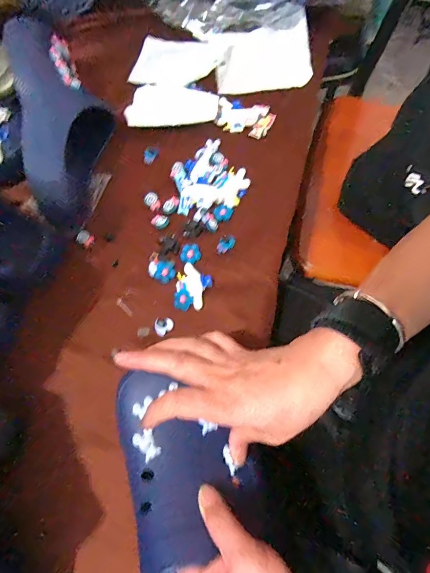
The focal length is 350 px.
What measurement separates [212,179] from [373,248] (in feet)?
1.111

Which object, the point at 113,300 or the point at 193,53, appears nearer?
the point at 113,300

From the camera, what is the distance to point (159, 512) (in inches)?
11.10

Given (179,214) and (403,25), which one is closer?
(179,214)

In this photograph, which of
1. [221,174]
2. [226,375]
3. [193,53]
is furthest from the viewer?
[193,53]

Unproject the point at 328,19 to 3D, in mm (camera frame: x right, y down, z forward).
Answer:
(232, -546, 722)

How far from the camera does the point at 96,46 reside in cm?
64.0

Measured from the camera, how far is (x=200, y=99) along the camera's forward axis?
514 mm

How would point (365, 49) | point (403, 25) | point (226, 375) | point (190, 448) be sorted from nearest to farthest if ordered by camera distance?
point (226, 375) < point (190, 448) < point (365, 49) < point (403, 25)

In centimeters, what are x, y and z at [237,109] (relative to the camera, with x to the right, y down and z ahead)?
(3.3, -26.1, 52.0)

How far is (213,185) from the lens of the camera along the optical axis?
1.575 feet

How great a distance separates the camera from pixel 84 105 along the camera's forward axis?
46.4 cm

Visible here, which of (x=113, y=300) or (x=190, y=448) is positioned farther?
(x=113, y=300)

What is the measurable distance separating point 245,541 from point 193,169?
419 millimetres

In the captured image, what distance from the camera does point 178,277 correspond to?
0.438m

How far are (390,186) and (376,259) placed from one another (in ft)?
0.421

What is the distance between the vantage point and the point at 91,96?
469 mm

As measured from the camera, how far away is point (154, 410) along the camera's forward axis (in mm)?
271

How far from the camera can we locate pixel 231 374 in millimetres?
283

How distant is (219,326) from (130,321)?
10.8cm

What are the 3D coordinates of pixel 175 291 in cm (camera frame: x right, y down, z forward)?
(-4.9, 0.6, 43.2)

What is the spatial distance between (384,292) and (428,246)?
0.052 m

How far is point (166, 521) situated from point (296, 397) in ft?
0.468
